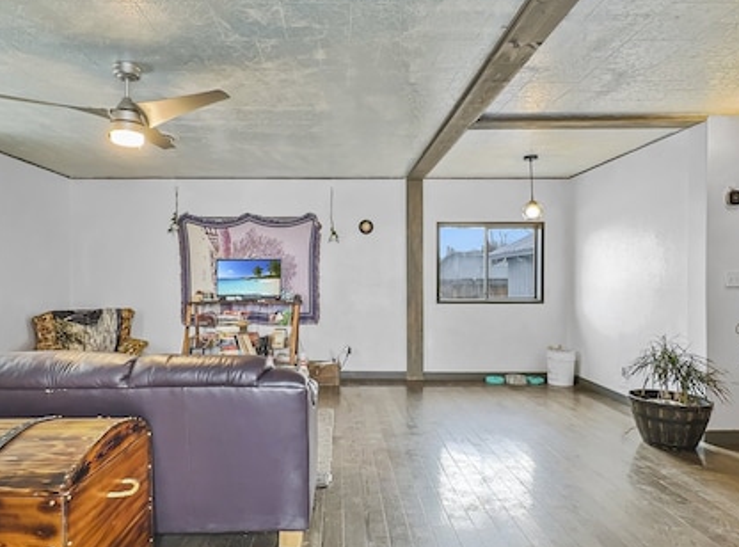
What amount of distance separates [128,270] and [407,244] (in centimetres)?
351

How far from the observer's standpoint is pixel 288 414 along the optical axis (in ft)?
7.79

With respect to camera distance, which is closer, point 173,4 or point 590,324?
point 173,4

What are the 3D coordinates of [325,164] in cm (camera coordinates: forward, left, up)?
(566, 49, 119)

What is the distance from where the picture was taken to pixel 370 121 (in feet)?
13.5

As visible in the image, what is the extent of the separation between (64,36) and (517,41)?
2269mm

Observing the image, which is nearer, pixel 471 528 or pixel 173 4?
pixel 173 4

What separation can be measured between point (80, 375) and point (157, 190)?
459 centimetres

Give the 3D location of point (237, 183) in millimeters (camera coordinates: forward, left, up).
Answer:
(6415, 1667, 1124)

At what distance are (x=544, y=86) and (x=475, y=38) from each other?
0.98 m

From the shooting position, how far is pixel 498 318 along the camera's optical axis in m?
6.61

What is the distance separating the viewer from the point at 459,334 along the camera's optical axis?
660 cm

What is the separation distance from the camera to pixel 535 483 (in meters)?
3.36

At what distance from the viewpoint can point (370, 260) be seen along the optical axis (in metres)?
6.54

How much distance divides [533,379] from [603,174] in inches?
98.4

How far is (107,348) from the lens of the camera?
5.90 m

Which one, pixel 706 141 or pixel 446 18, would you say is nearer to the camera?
pixel 446 18

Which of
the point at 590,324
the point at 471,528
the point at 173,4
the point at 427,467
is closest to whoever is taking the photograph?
the point at 173,4

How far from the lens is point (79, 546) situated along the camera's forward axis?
1.65m

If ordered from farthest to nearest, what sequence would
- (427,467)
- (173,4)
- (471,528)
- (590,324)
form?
(590,324)
(427,467)
(471,528)
(173,4)

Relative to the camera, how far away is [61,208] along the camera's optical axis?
6065 mm

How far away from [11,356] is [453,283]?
16.9 feet

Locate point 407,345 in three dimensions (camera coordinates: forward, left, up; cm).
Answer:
(651, -45, -89)
